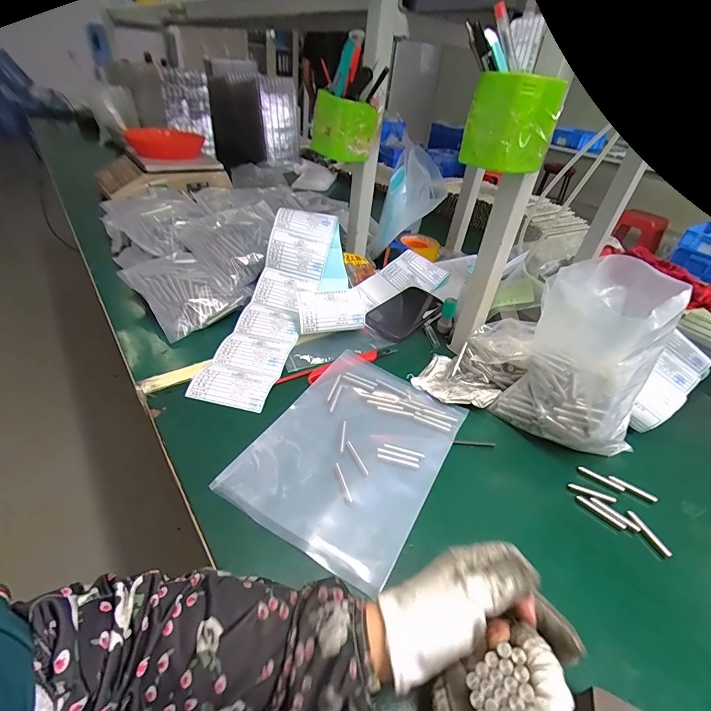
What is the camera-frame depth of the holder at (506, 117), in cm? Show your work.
Edge pixels: (526, 72), (498, 172)
Real size across the line of sight ≈ 10.9 cm
Size in pixels = sqrt((526 - 498)^2 + (172 - 72)^2) = 104 px
Focal length ≈ 380 px
Depth = focal length * real size / size in pixels = 380 * 10.9 / 104 = 39.8 cm
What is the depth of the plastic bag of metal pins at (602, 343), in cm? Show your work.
Edge pixels: (627, 255), (552, 442)
Real size across the line of sight ≈ 23.0 cm
Size in pixels = sqrt((627 - 552)^2 + (442 - 255)^2) = 201 px
Depth = focal length * real size / size in pixels = 380 * 23.0 / 201 = 43.5 cm
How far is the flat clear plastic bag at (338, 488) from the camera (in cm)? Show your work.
Edge pixels: (380, 369), (292, 545)
Real size across the line of sight ≈ 23.0 cm
Size in pixels = sqrt((380 - 292)^2 + (545 - 369)^2) = 197 px
Depth = focal length * real size / size in pixels = 380 * 23.0 / 197 = 44.4 cm
